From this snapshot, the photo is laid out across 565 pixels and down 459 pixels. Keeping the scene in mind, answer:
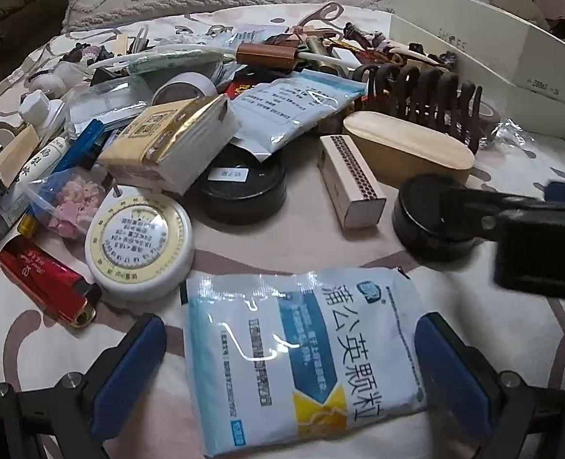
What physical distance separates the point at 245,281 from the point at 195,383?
4.4cm

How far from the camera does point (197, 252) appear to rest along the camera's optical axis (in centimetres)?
13.3

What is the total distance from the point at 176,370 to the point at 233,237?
0.066 meters

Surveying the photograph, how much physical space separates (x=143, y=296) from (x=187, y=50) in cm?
17.9

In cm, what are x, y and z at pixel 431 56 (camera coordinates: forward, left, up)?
(25.4, -16.0, 18.8)

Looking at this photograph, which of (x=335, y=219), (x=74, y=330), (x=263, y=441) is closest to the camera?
(x=263, y=441)

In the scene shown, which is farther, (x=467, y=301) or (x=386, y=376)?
(x=467, y=301)

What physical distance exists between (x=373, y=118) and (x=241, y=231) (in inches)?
4.37

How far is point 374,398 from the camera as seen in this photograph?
0.088 meters

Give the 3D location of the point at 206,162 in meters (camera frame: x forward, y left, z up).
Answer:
(0.138, 0.037, 0.032)

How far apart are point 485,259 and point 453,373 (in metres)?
0.080

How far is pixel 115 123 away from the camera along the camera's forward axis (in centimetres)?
17.2

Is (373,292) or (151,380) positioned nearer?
(151,380)

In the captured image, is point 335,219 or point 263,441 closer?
point 263,441

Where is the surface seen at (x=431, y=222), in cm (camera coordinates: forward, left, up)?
(12.6, -6.8, 0.3)

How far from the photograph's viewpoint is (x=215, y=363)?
3.65 inches

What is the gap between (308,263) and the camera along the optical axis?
0.129m

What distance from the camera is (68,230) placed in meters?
0.128

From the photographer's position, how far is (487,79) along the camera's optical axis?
22.7 centimetres

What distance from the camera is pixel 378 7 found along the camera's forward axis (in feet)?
2.004

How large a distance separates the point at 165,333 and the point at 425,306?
10.7cm

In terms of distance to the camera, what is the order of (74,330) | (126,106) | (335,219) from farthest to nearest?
(126,106), (335,219), (74,330)
